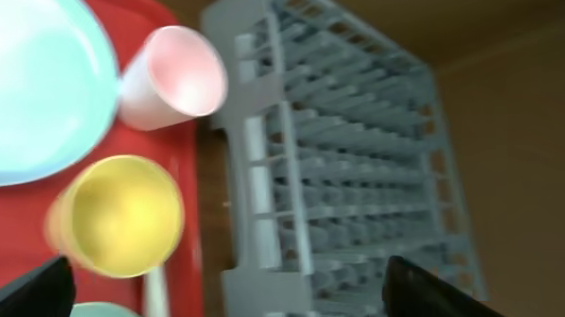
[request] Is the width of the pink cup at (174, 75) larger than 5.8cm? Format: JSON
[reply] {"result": true}
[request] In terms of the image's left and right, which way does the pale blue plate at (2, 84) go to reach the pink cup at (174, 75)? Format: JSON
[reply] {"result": "right"}
